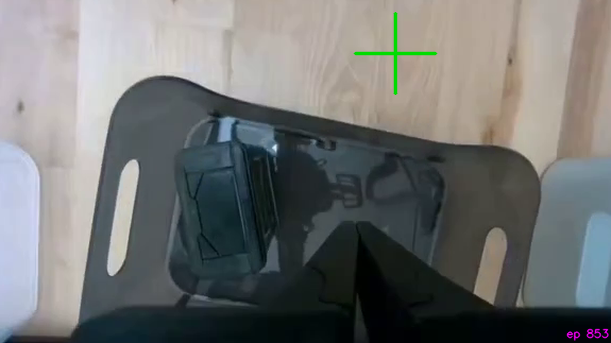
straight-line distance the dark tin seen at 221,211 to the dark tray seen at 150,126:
4.4 in.
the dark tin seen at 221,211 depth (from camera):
5.7 in.
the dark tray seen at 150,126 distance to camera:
8.9 in.
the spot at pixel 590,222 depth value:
7.4 in.
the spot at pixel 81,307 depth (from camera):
9.0 in.
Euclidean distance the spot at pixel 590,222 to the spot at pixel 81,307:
12.6 in.
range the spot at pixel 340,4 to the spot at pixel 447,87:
3.6 in.
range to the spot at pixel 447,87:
9.1 in.
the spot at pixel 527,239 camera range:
9.4 in.
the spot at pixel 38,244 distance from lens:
8.9 in.
